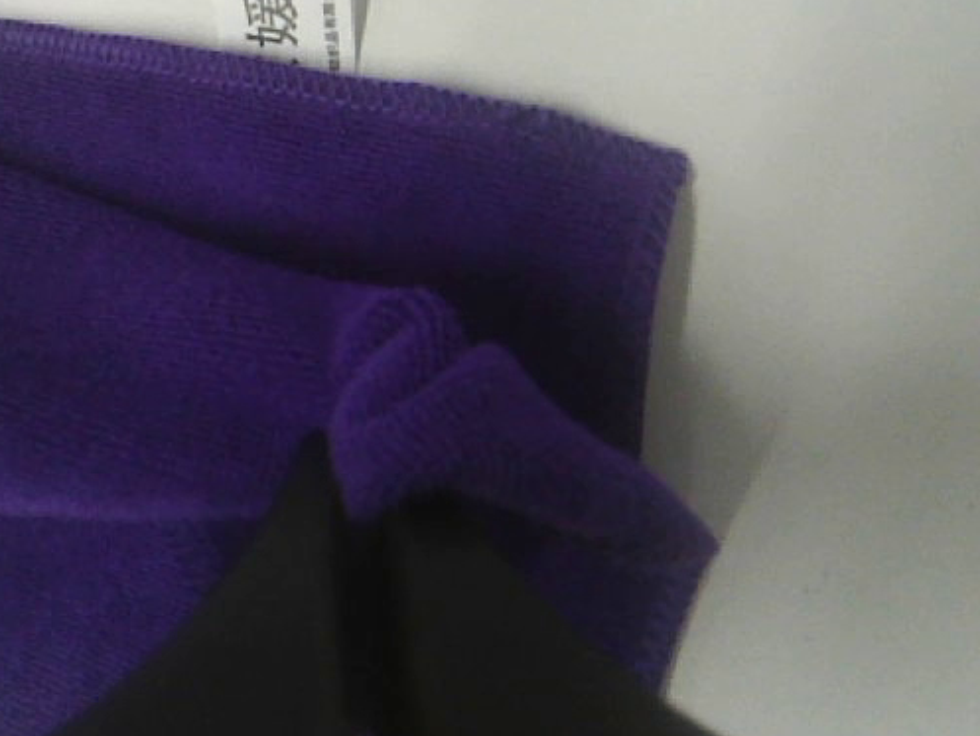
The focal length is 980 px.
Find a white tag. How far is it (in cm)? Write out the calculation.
Position in the image: (294, 8)
Edges: (213, 10), (355, 10)
Size in pixels = 355 - 213 = 142 px
Physical size ~ 2.3 cm
Distance from the camera = focal length * physical size / size in pixels = 980 * 2.3 / 142 = 15.9 cm
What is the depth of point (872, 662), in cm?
13.5
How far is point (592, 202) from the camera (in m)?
0.138
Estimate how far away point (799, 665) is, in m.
0.137
